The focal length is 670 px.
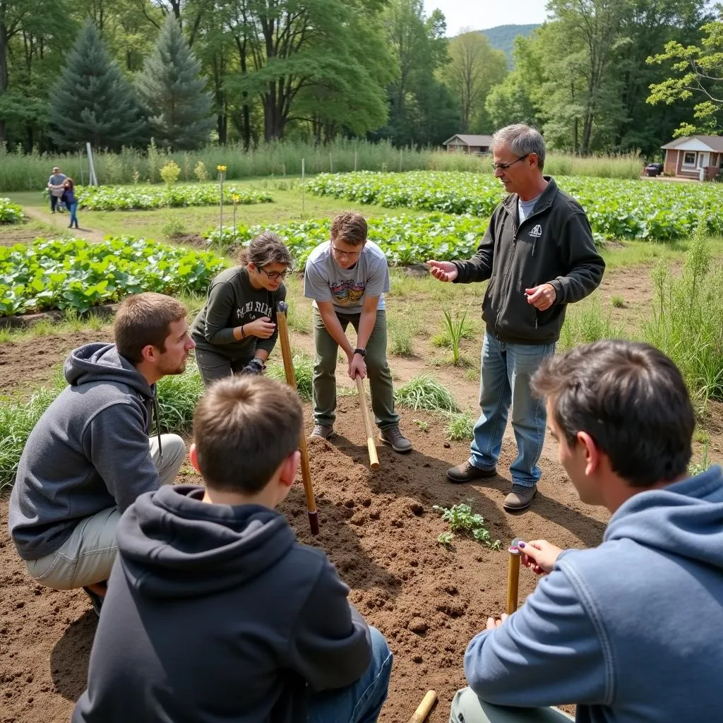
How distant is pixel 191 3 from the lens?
49.3 metres

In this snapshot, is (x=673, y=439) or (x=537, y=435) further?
(x=537, y=435)

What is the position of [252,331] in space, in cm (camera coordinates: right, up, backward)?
(-70, 19, -430)

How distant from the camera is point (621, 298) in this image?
954 cm

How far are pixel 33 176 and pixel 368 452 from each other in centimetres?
2485

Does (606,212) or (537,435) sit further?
(606,212)

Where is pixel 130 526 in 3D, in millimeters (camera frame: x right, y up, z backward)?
(-568, -406, -1656)

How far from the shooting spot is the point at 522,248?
4051mm

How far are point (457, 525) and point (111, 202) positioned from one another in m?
17.6

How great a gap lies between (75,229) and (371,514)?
539 inches

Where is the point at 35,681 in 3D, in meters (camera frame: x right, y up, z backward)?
(-1.41, -1.39, -2.91)

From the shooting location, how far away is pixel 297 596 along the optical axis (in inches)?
63.8

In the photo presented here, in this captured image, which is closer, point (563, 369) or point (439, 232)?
point (563, 369)

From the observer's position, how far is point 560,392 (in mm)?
1787

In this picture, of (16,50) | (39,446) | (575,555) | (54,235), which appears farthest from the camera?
(16,50)

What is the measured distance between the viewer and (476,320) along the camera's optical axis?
840cm

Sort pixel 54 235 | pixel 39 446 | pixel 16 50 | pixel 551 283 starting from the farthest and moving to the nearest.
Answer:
1. pixel 16 50
2. pixel 54 235
3. pixel 551 283
4. pixel 39 446

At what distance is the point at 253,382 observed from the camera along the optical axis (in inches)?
74.8

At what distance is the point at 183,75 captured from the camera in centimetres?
3825

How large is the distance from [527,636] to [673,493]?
0.49m

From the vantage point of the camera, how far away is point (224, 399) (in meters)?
1.83

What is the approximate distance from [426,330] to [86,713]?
659cm

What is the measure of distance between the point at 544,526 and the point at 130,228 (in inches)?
536
